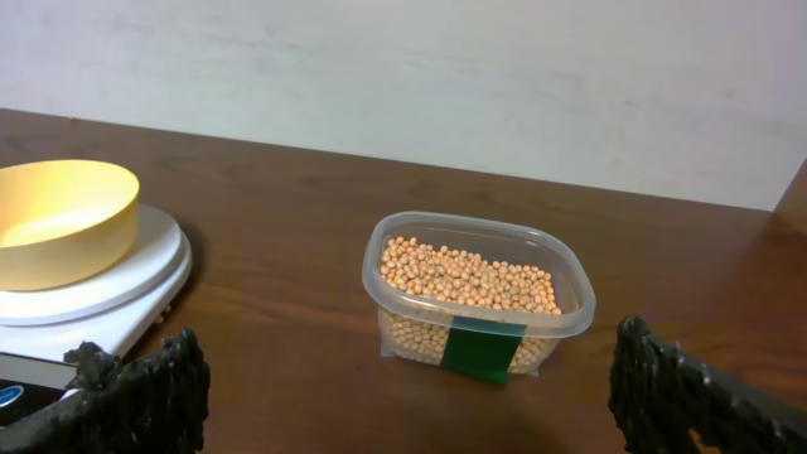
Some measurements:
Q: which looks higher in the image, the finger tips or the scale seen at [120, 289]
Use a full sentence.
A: In the image, the scale seen at [120, 289] appears higher than the finger tips.
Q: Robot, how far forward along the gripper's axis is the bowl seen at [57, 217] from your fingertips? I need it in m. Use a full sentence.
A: Looking down the gripper's axis, the fingertips are behind the bowl seen at [57, 217] by 0.220 metres.
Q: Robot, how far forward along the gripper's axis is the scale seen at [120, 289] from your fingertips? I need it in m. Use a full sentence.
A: Looking down the gripper's axis, the fingertips are behind the scale seen at [120, 289] by 0.163 metres.
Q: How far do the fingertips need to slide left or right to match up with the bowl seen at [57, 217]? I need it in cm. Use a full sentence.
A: Laterally, the bowl seen at [57, 217] lies away from the gripper tips by 27.2 centimetres to the left.
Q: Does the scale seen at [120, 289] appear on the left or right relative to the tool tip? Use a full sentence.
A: To line up with the scale seen at [120, 289], the gripper must shift left.
